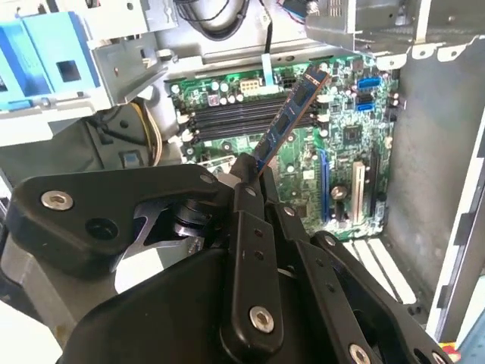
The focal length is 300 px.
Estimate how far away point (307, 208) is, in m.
0.397
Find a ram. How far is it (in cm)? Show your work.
Position in the image: (291, 114)
Endpoints: (255, 159), (321, 70)
Span in pixels = sqrt((321 - 255)**2 + (159 - 70)**2) = 111 px
Real span ~ 5.2 cm
Distance = focal length * real span / span in pixels = 300 * 5.2 / 111 = 14.1 cm
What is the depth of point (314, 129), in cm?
34.4
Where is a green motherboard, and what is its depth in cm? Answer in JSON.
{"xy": [333, 151], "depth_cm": 35.7}
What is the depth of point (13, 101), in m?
0.176
